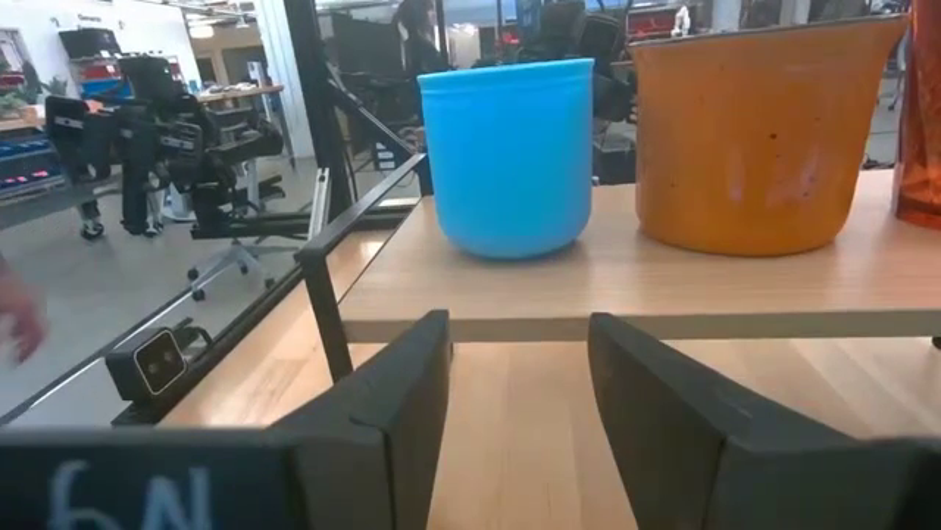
**From the jaws, how far left or right is the orange mug at (756, 97) (mm)?**
right by 105 millimetres

**How far is the orange mug at (756, 97) in front of your fingers, counting only the gripper's forward direction (mm)?**
approx. 108 millimetres

